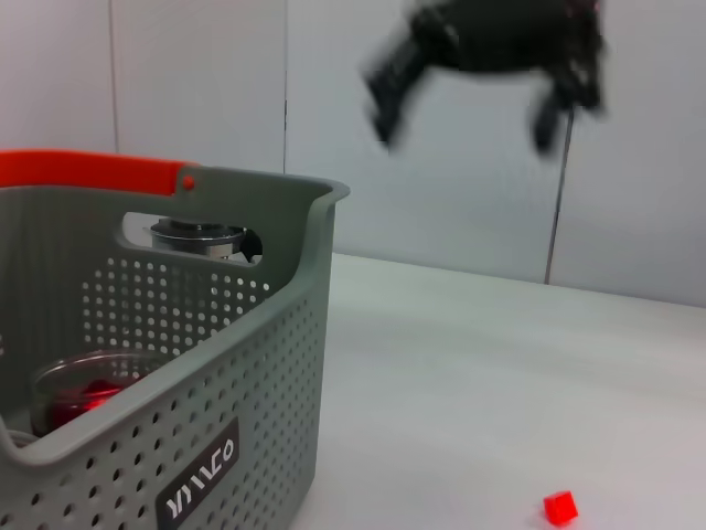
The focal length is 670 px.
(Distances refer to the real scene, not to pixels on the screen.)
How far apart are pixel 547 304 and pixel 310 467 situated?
18.50 inches

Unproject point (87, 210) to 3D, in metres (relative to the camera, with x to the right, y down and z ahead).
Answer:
(-0.179, -0.041, 0.469)

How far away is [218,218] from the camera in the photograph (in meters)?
0.442

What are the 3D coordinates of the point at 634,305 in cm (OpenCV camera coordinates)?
(34.1, 4.3, 80.0)

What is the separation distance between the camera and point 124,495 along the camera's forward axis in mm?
220

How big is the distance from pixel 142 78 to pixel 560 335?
485 millimetres

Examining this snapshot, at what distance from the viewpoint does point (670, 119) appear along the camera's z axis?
778 millimetres

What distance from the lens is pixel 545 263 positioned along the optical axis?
2.858ft

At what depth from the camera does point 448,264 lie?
0.919 metres

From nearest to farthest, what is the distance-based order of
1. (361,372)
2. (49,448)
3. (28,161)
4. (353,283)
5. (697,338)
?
(49,448)
(28,161)
(361,372)
(697,338)
(353,283)

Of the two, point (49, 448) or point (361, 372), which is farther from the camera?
point (361, 372)

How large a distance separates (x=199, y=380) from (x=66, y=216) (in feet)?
0.893

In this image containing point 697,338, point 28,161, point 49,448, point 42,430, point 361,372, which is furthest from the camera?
point 697,338

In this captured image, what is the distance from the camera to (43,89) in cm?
52.5

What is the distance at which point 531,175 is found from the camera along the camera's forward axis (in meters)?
0.850

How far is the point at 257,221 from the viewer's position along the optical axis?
432mm

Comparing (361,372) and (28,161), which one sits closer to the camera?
(28,161)

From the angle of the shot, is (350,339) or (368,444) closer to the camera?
(368,444)

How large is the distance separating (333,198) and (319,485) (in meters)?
0.189

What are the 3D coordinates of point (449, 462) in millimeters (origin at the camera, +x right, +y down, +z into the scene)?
(71, 131, 459)

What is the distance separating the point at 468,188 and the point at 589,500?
523 mm

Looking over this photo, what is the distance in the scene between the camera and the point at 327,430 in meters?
0.493

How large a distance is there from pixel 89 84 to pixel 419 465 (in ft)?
1.339
